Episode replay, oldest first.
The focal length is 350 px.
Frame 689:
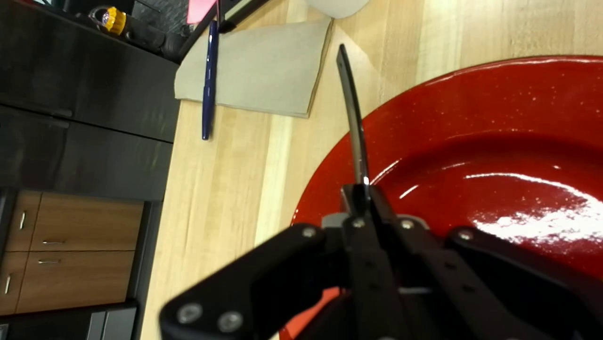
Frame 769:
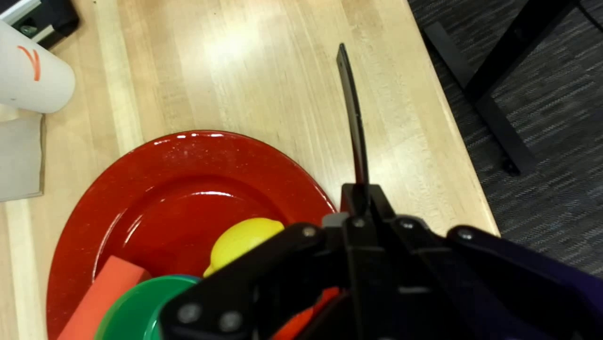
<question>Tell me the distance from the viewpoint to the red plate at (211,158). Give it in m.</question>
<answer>0.30 metres.</answer>
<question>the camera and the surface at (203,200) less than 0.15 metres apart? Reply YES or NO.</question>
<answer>NO.</answer>
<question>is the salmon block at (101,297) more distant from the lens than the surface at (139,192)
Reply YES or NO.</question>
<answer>NO.</answer>
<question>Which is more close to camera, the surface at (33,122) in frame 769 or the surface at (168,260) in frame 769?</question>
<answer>The surface at (168,260) in frame 769.</answer>
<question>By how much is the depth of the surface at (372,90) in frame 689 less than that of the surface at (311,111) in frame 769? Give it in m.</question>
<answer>0.05 metres.</answer>
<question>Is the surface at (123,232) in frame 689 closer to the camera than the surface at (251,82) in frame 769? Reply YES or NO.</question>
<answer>NO.</answer>
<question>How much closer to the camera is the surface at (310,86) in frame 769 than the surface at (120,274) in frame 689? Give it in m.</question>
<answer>1.97 metres.</answer>
